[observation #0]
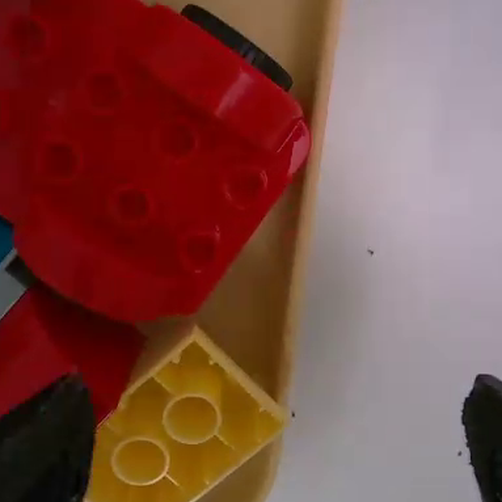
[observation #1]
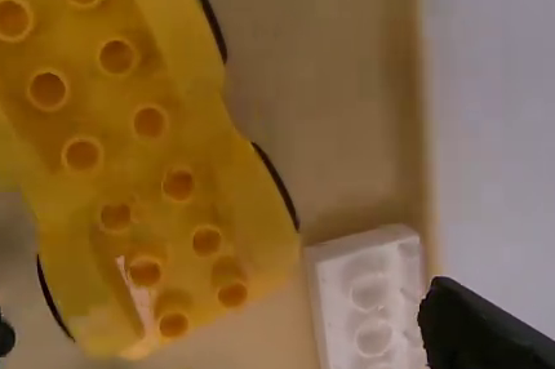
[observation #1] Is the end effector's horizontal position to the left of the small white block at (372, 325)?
Yes.

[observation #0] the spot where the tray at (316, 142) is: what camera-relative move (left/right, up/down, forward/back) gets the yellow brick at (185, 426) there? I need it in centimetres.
right 3, up 6 and back 0

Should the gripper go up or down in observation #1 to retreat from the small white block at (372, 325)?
up

